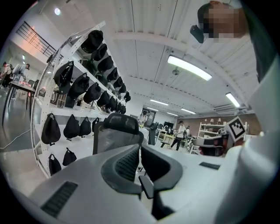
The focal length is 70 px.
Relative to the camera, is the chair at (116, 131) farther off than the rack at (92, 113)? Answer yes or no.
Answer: no
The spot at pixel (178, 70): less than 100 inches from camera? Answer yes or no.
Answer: yes
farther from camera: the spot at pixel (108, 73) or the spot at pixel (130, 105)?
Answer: the spot at pixel (130, 105)
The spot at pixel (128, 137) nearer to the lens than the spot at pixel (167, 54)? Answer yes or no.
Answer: yes
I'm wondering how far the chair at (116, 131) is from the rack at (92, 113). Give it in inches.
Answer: 18.7 inches
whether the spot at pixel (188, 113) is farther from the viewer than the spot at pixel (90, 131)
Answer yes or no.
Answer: yes
